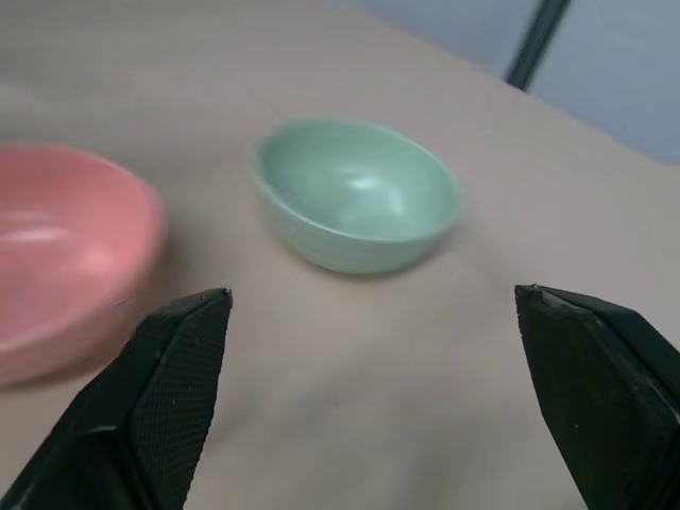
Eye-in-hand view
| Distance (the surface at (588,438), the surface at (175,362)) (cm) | 7 |
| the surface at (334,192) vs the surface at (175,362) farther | surface at (334,192) |
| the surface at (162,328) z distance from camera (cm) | 7 |
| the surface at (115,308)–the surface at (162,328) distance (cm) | 12 |
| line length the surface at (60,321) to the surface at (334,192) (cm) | 19 |
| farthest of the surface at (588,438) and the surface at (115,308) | surface at (115,308) |
